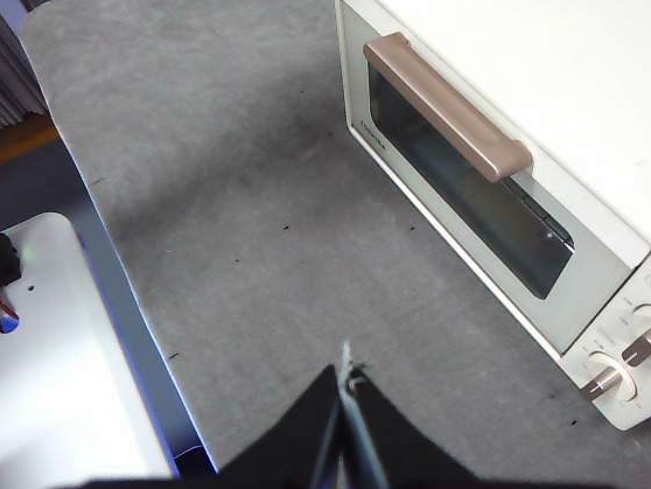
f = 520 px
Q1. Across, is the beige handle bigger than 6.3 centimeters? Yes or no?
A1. No

